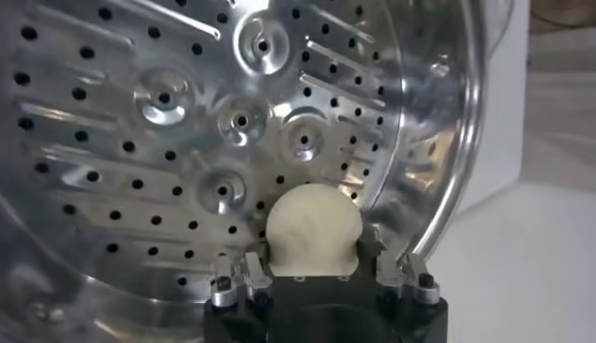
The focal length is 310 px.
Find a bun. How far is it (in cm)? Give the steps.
Pixel: (310, 230)
Endpoints: (265, 230), (362, 230)
Size in pixels = 362 - 265 = 97 px
Physical size ~ 7.3 cm
Depth = focal length * physical size / size in pixels = 310 * 7.3 / 97 = 23.3 cm
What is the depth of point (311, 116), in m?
0.23
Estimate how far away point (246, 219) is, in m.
0.23
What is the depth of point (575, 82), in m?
0.97
